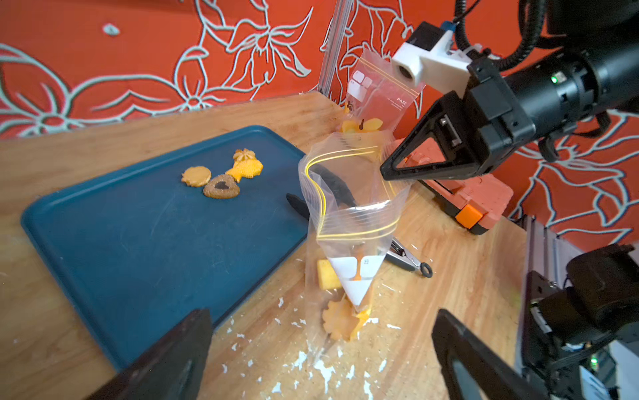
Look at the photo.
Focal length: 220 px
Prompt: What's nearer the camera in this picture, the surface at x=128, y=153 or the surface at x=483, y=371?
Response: the surface at x=483, y=371

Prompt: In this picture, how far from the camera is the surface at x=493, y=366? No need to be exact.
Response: about 7 centimeters

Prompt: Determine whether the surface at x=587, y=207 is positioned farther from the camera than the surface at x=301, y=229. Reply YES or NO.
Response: YES

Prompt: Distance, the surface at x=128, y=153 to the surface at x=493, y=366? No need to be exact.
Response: about 50 centimeters

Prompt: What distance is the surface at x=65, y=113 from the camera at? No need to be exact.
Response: about 39 centimeters

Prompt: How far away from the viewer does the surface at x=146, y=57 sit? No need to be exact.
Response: about 43 centimeters

